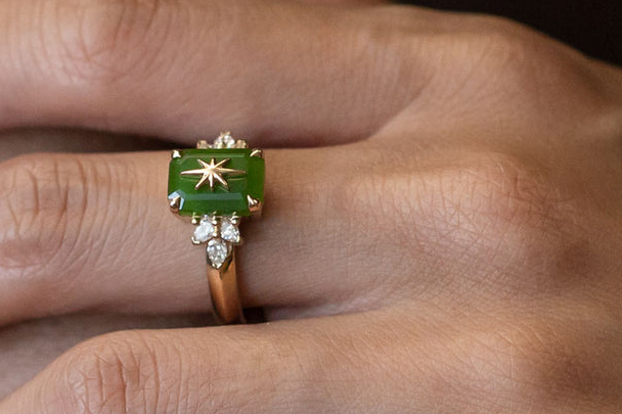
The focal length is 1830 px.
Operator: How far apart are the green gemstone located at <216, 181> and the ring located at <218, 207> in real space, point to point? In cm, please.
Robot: approx 0.3 cm
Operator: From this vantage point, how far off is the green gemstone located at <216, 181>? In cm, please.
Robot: It's roughly 19.6 cm from the lens.
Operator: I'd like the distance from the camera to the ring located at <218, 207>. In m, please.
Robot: It's roughly 0.196 m from the lens.
